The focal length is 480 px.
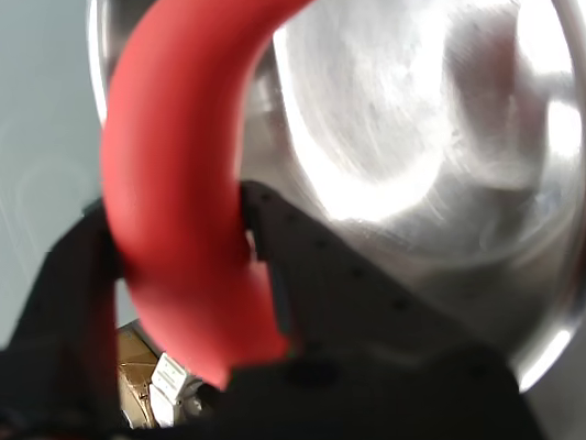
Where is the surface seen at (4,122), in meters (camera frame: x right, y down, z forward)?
(-0.253, -0.090, 0.350)

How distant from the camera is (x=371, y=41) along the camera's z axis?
0.660ft

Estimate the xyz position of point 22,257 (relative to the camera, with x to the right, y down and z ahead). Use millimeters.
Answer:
(-270, 36, 414)

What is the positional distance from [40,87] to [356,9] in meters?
0.30

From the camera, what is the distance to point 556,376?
197 millimetres

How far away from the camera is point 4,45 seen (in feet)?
1.05

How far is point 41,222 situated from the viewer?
41.4cm

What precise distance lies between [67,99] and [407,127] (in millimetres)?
316

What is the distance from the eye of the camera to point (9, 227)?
39.3 cm

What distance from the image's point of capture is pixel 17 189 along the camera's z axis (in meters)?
0.38

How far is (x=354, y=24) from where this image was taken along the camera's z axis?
0.20 m

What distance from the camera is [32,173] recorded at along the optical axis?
15.28 inches
